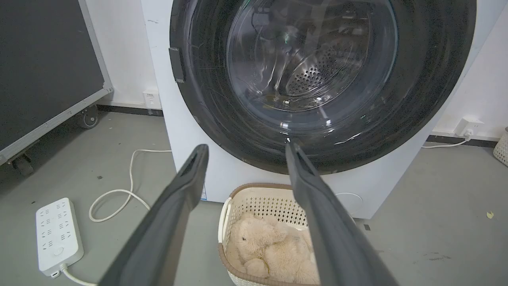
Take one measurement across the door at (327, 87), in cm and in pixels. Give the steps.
Physical size ≈ 48.2 cm
Endpoints: (178, 87), (453, 87)
Size in pixels = 453 − 178 = 275 px
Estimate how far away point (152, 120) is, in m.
1.101
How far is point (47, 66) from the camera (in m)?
0.708
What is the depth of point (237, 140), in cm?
43.2
